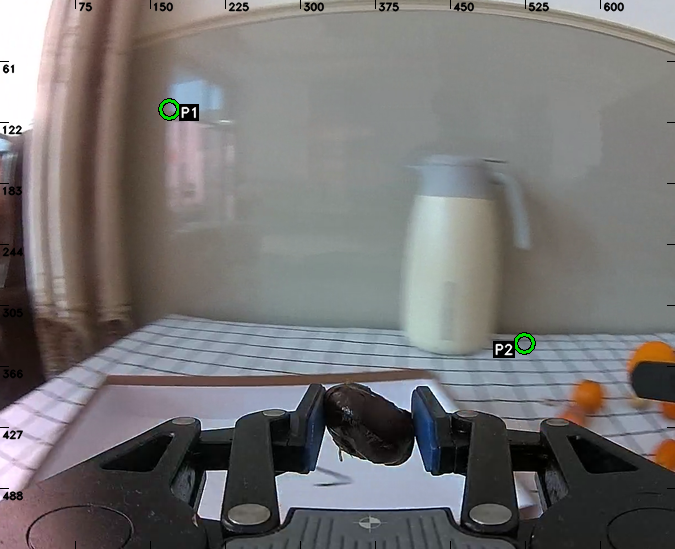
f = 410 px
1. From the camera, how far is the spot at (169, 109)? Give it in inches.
27.2
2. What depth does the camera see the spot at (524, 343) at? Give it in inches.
22.9
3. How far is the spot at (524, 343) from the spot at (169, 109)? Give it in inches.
29.4
